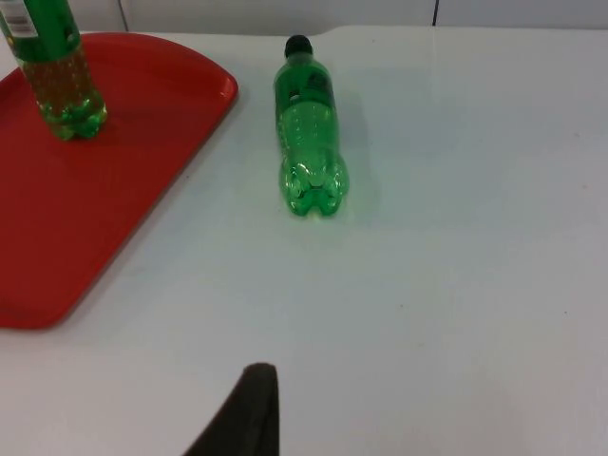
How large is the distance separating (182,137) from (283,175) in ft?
0.49

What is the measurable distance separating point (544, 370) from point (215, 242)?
0.906 ft

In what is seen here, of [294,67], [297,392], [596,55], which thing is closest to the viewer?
[297,392]

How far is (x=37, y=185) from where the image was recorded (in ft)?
1.82

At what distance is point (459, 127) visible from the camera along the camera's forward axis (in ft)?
1.92

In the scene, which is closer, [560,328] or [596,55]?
[560,328]

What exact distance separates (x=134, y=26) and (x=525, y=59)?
1.584ft

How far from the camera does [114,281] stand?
0.48 meters

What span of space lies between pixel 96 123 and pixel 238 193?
175 mm

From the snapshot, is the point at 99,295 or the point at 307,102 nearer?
the point at 99,295

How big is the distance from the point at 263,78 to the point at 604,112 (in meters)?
0.36

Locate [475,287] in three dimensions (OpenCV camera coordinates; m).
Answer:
(0.136, 0.034, 0.457)

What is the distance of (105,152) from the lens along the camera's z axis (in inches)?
22.86

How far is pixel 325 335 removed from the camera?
1.426 ft

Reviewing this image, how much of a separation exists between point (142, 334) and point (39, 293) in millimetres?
100

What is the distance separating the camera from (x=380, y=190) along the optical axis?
1.744 ft

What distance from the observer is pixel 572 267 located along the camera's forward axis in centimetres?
46.6

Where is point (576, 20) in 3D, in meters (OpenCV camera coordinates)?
(0.325, -0.267, 0.695)

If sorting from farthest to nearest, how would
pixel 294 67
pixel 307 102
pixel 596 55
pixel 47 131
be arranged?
pixel 596 55
pixel 47 131
pixel 294 67
pixel 307 102

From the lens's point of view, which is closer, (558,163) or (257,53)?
(558,163)

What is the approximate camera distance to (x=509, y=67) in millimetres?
647

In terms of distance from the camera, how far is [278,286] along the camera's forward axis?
1.528 ft

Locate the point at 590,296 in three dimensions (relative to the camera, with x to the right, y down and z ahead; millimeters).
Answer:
(220, 40, 447)
